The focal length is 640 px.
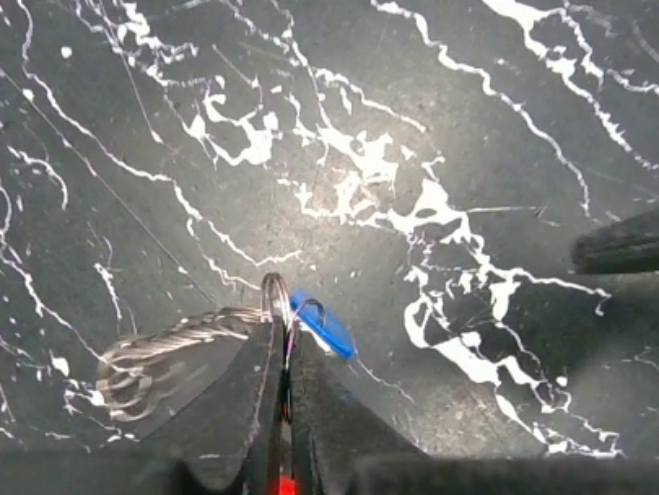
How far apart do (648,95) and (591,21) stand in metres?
0.043

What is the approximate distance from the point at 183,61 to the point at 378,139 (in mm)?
98

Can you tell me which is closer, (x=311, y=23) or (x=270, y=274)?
(x=270, y=274)

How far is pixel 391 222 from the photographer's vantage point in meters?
0.289

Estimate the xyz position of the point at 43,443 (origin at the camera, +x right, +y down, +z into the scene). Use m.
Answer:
(-0.128, 0.088, 0.276)

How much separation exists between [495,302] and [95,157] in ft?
0.634

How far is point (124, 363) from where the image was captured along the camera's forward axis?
0.281 metres

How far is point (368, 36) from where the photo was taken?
29.8 centimetres

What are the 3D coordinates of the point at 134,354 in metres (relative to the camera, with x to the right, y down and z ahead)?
(-0.088, 0.048, 0.281)

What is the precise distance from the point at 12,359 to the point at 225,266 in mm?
106

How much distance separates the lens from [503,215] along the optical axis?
0.953 feet

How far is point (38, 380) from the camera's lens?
0.915 ft

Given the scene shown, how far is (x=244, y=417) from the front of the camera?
8.6 cm

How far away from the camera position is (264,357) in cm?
11.5

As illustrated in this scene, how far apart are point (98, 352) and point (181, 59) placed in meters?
0.140

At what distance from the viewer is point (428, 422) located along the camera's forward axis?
0.281 meters

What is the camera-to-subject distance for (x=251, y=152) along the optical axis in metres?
0.291

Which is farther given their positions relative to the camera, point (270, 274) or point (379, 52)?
point (379, 52)

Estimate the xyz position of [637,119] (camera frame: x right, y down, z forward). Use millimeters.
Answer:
(139, -58, 296)

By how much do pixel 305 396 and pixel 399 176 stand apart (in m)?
0.204
